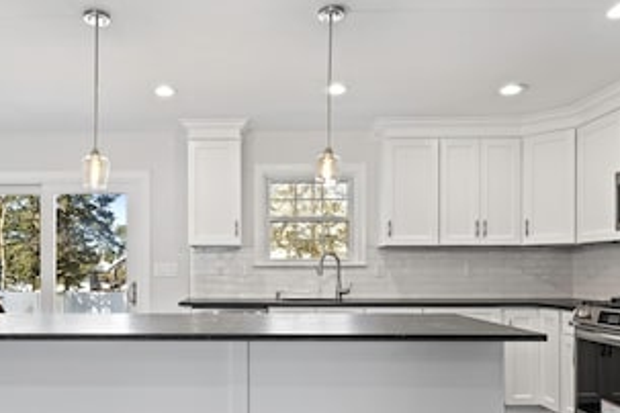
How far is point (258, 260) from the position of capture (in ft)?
18.7

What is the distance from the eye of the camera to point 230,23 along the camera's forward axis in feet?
11.1

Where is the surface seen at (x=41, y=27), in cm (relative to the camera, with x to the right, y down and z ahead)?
(-141, -93, 334)

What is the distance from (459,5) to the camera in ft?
10.7

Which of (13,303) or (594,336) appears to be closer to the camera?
(594,336)

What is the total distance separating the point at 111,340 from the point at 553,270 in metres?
4.37

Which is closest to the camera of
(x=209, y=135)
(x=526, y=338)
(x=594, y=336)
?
(x=526, y=338)

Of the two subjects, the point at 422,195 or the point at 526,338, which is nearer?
the point at 526,338

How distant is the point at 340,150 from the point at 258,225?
99 cm

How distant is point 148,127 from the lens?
221 inches

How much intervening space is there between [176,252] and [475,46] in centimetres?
312

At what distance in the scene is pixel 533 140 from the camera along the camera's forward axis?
5.53m

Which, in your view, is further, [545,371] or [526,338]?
[545,371]

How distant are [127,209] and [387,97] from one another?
251 cm

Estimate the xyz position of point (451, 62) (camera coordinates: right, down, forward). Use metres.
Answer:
(0.84, -0.86, 4.13)

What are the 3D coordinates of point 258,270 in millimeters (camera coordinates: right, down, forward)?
(-470, 585, 5706)

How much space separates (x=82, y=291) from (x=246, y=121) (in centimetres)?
213

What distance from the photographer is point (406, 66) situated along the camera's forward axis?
417cm

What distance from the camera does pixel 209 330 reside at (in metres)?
2.74

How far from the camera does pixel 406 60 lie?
4051 millimetres

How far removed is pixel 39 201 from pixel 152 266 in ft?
4.00

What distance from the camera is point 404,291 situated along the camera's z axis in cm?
578

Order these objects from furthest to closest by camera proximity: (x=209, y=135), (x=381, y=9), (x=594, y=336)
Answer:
(x=209, y=135) → (x=594, y=336) → (x=381, y=9)
